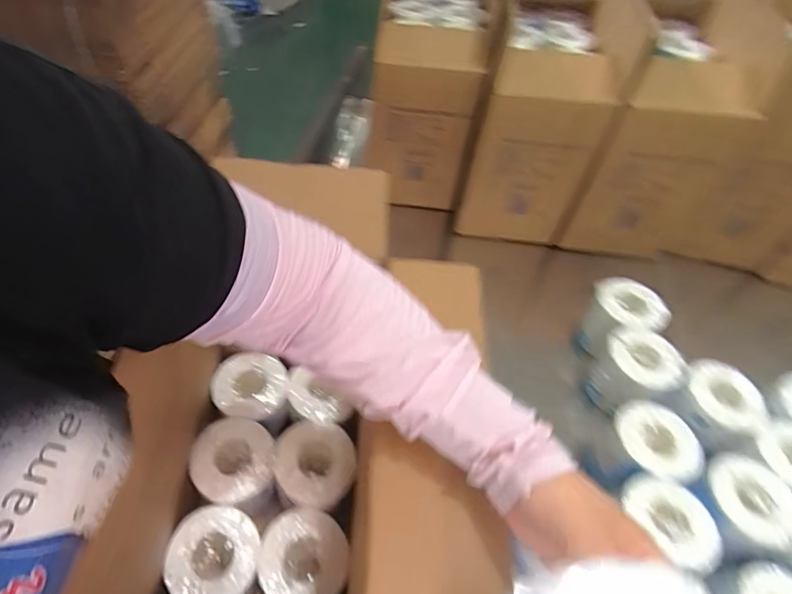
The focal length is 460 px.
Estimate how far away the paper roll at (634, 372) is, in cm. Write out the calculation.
Opposite edges: (587, 372), (684, 372)
Real size ≈ 14.9 cm
Size in pixels = 684 − 587 = 97 px
Depth = focal length × real size ÷ size in pixels = 460 × 14.9 ÷ 97 = 70.7 cm
